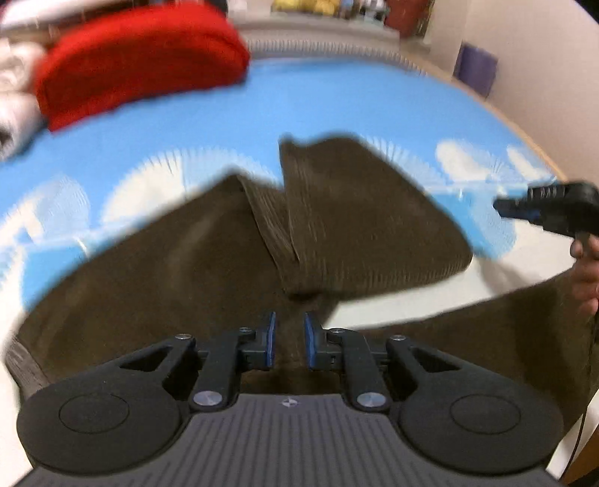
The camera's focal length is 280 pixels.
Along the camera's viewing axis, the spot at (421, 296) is 30 cm out.
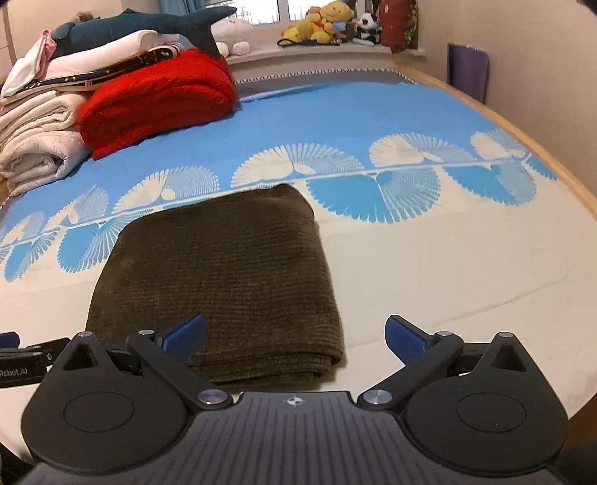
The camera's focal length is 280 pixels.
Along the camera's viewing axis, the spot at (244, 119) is 81 cm out.
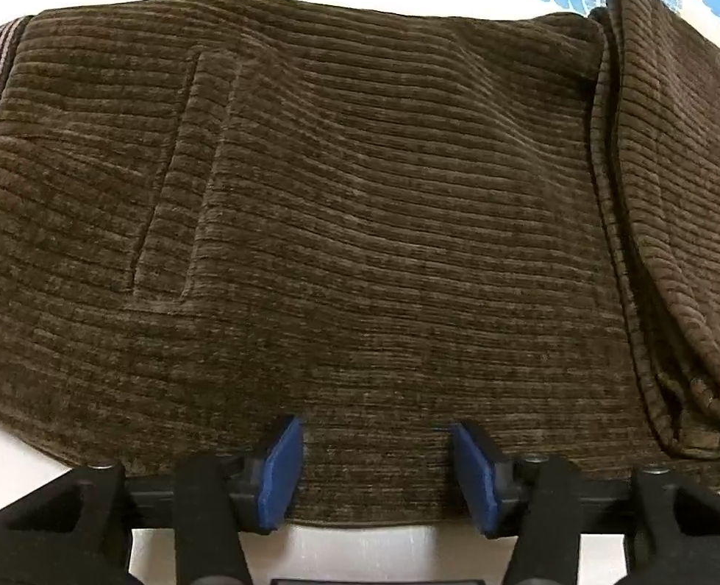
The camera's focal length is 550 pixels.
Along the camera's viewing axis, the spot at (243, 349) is 16 cm out.
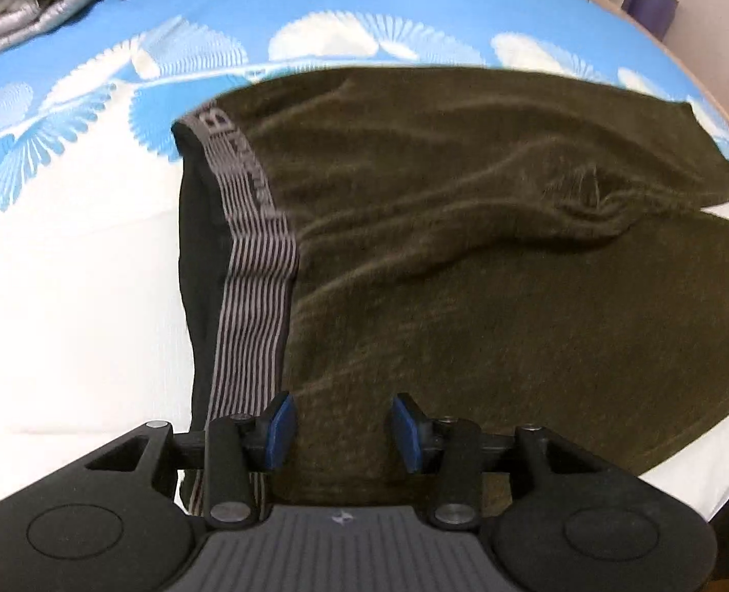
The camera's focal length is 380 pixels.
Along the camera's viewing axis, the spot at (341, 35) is 40 cm out.
